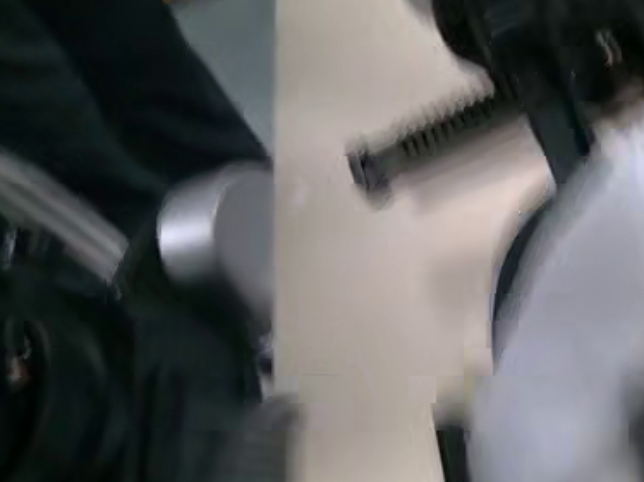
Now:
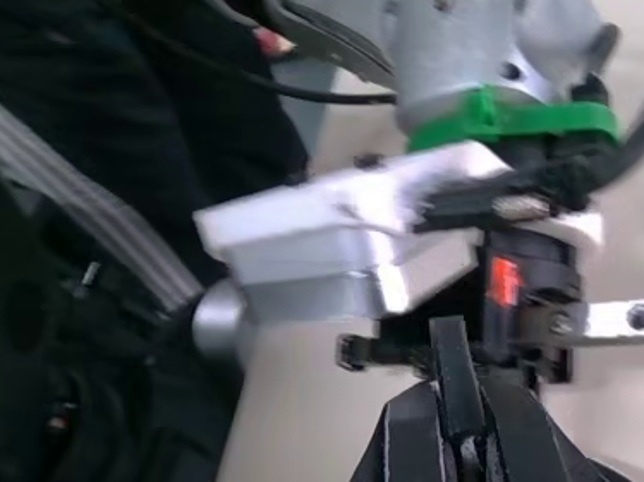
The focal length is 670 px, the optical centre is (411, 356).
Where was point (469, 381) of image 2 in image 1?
on the gripper
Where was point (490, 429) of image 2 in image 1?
on the gripper
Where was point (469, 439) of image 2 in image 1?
on the gripper
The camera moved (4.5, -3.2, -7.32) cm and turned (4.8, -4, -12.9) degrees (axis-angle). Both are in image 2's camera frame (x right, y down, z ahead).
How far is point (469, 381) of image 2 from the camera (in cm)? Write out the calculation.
Same point in image 1: it moves with the camera, so can't triangulate
Depth by eye ≈ 8.7 cm
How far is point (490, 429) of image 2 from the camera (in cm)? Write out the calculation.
Same point in image 1: it moves with the camera, so can't triangulate
Depth by eye ≈ 7.9 cm
